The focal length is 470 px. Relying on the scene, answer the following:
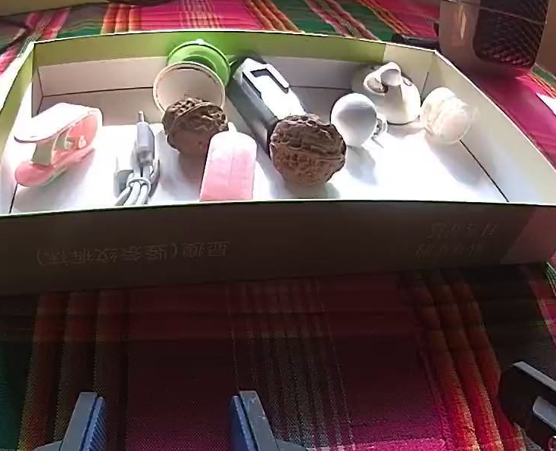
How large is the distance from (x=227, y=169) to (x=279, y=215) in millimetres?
34

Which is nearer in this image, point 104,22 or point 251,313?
point 251,313

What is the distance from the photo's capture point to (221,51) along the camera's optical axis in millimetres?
246

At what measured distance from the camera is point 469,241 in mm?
172

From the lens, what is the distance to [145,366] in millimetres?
129

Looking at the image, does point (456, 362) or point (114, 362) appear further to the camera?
point (456, 362)

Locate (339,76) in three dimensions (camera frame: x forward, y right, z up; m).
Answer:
(0.276, 0.041, 0.091)

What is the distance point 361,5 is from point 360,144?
1.100ft

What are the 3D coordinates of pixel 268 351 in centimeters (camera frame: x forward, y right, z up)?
(14.1, -0.2, -3.9)

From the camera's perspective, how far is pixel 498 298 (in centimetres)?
17.7

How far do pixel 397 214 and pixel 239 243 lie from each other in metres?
0.053

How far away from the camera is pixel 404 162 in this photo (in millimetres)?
233

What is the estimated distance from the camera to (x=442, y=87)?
0.275 m

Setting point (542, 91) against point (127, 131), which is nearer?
point (127, 131)

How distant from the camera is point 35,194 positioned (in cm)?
17.2

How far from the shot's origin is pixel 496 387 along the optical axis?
0.479ft

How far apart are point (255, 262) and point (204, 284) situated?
0.062 ft

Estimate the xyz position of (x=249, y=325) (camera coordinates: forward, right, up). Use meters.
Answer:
(0.147, -0.009, -0.032)

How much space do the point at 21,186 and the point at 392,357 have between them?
15.9 cm

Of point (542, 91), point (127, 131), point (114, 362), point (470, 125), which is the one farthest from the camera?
point (542, 91)

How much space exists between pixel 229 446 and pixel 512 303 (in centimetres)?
13.0

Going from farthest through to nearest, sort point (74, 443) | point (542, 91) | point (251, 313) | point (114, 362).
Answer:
1. point (542, 91)
2. point (251, 313)
3. point (114, 362)
4. point (74, 443)

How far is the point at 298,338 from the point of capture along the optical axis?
146mm
